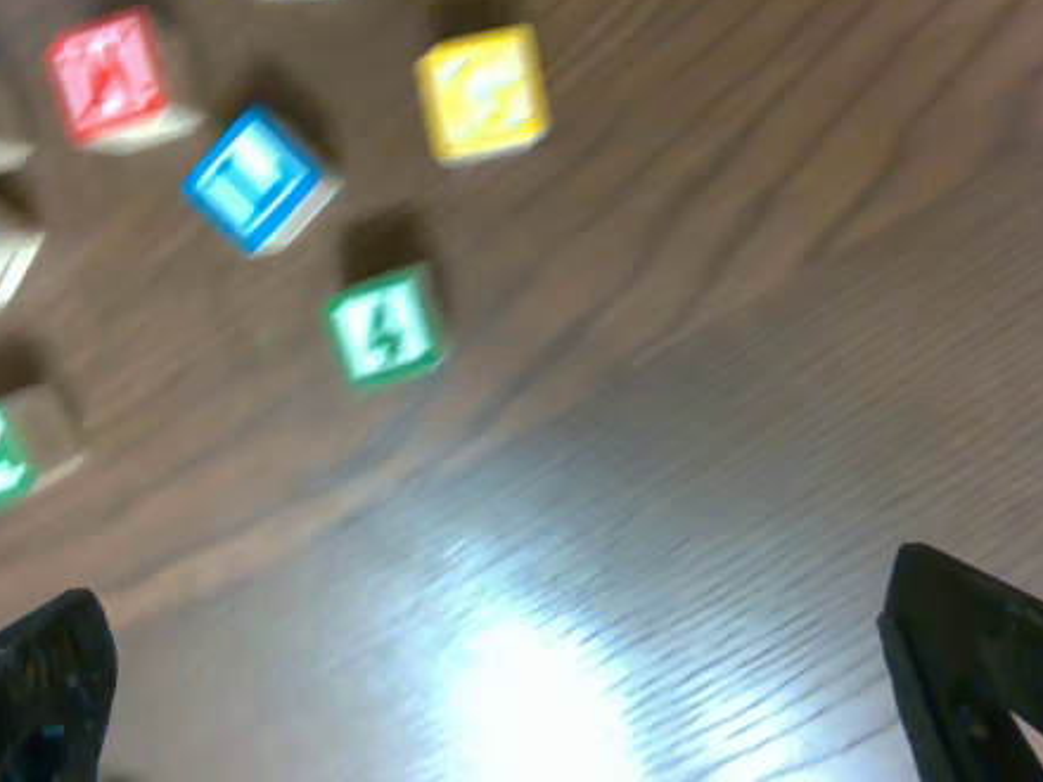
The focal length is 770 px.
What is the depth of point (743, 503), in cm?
26.9
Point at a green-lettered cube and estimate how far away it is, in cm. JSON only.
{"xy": [382, 311], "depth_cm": 23.4}
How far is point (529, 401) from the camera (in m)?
0.268
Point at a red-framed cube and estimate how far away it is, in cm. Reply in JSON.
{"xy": [114, 67], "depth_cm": 22.7}
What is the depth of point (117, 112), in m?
0.229
